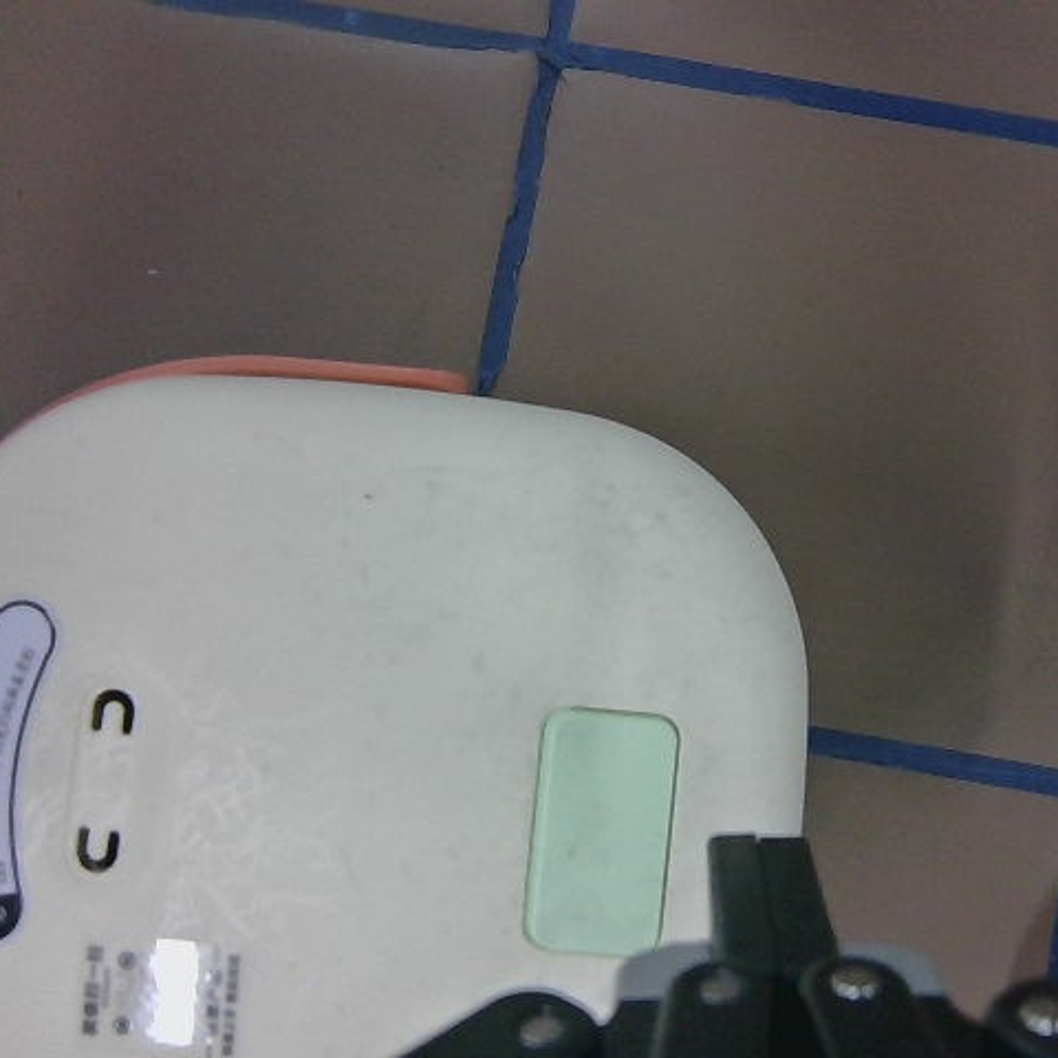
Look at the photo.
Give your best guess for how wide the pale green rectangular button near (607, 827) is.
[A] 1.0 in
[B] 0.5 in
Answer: A
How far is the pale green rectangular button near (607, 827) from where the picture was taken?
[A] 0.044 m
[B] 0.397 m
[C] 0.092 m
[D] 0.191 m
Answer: D
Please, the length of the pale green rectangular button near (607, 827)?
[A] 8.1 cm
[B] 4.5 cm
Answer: B
